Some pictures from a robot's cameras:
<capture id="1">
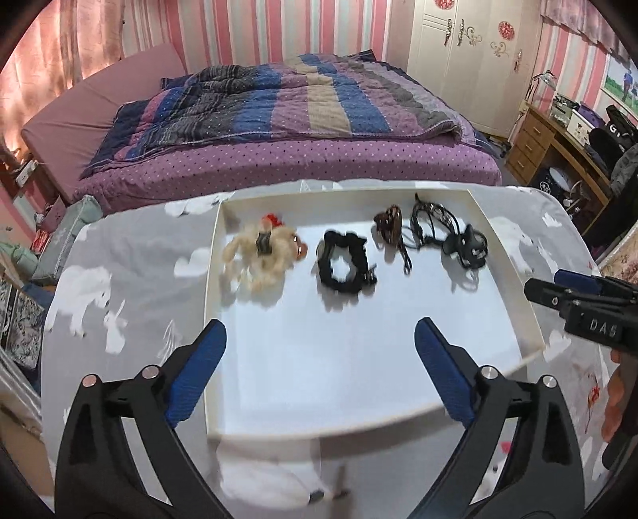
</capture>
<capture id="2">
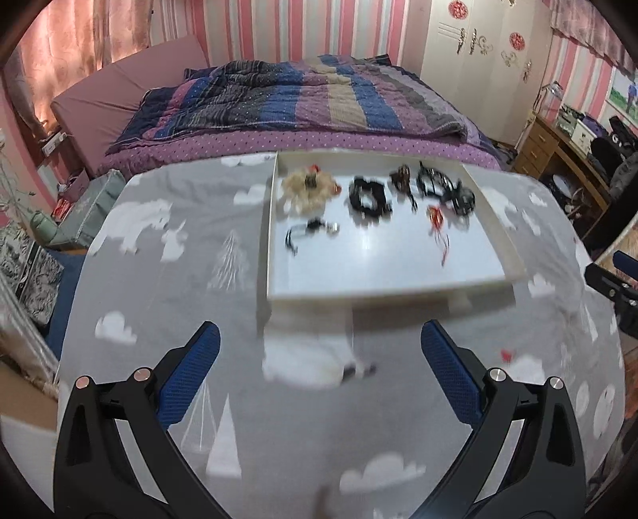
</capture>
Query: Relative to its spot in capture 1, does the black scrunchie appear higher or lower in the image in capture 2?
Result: higher
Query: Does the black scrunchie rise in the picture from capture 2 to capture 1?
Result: no
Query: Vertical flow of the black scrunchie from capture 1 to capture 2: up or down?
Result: up
